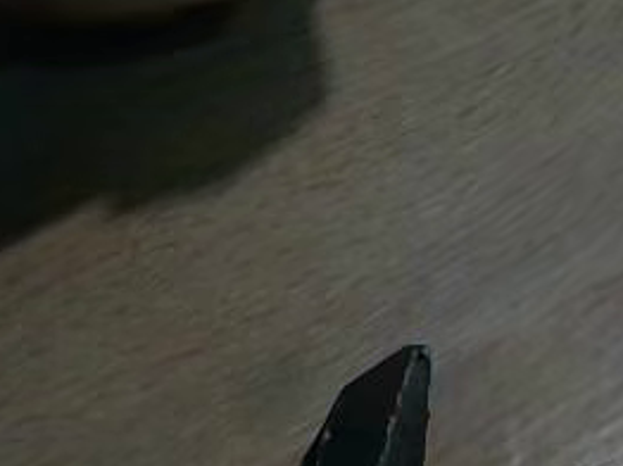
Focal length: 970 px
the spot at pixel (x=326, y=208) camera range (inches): 7.6
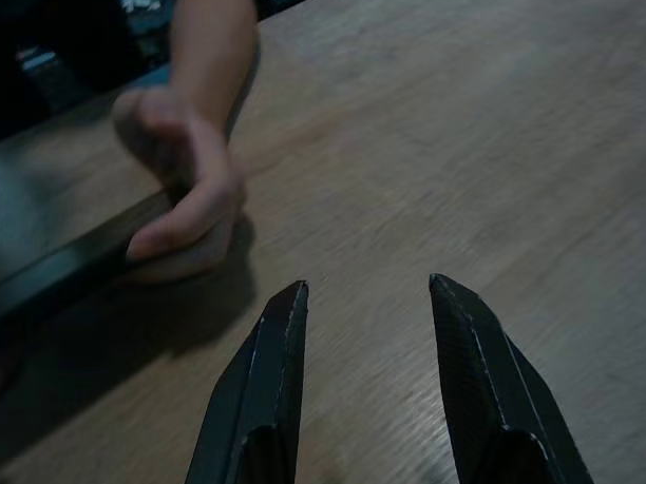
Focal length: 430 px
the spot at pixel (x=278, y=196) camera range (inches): 12.0
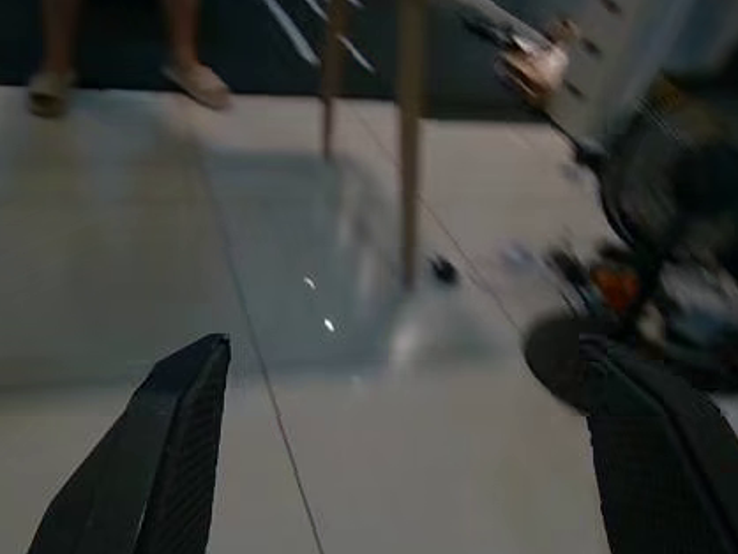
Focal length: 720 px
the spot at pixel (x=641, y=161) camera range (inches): 47.6
